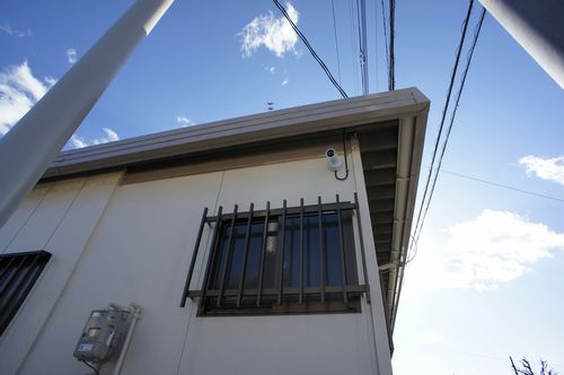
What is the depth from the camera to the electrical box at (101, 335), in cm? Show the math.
Edges: (114, 307), (91, 363)
Physical span parallel to the image plane ≈ 37.2 cm
Span in the image = √((114 - 91)² + (363 - 307)²) = 61 px
Focal length ≈ 380 px
Depth = focal length × physical span / span in the image = 380 × 37.2 / 61 = 231.7 cm
